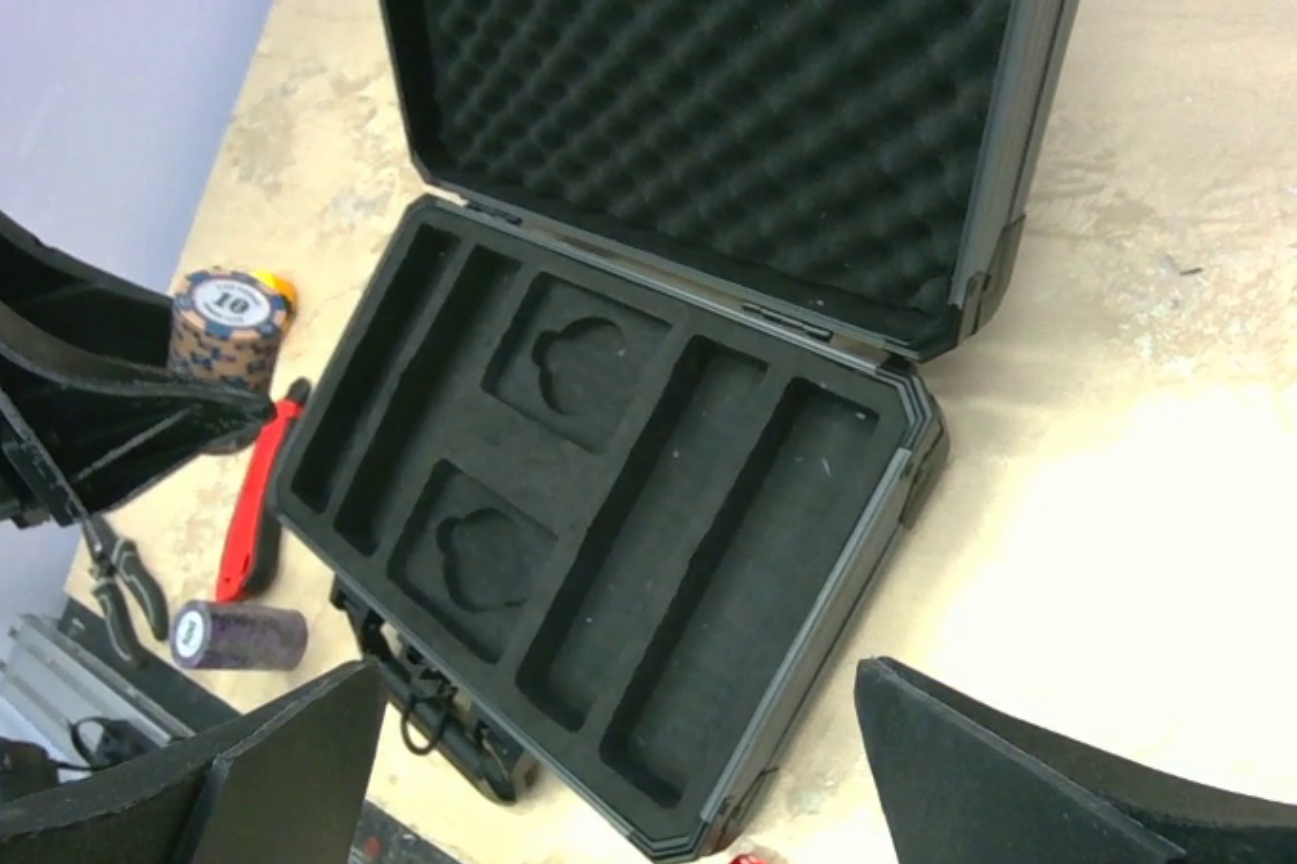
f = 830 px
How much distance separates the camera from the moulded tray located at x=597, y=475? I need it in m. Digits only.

0.365

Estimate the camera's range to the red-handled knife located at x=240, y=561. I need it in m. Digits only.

0.545

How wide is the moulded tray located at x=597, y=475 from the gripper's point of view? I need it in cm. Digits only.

20.4

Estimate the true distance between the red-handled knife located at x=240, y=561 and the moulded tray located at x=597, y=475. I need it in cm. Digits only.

30.9

